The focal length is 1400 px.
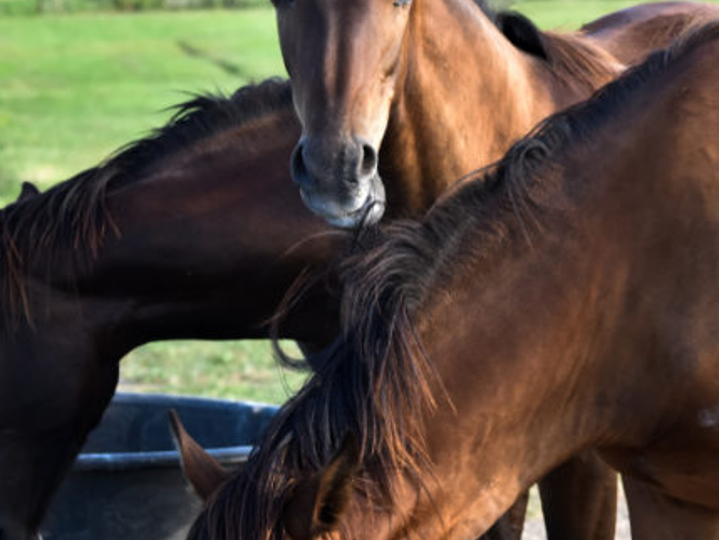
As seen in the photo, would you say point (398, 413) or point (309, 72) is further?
point (309, 72)

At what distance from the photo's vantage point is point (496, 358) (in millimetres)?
2682

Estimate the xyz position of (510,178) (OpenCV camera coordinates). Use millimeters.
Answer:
(303, -183, 2800)

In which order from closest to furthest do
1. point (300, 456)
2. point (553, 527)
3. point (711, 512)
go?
point (300, 456) < point (711, 512) < point (553, 527)

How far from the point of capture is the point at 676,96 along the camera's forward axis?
2851 millimetres

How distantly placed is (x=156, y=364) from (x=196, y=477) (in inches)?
214

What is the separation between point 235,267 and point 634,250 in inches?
57.0

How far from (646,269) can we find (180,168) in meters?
1.66

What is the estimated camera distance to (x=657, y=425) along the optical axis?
2774 mm

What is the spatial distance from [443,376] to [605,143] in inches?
23.3

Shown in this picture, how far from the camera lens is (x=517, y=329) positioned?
2.69 metres

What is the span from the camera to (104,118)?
18357 millimetres

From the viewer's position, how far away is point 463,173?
3.70 metres

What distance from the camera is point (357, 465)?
94.7 inches

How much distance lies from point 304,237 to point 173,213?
1.20 ft

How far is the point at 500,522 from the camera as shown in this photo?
3787mm

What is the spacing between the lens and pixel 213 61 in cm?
2510

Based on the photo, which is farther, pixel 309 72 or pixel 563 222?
pixel 309 72

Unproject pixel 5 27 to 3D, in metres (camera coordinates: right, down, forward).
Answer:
(-8.62, -5.92, 34.45)

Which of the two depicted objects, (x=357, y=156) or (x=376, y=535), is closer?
(x=376, y=535)

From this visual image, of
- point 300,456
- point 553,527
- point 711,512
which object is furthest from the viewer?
point 553,527

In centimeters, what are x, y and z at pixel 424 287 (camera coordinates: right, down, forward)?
(13, 3, 270)

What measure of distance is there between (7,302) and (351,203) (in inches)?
44.1
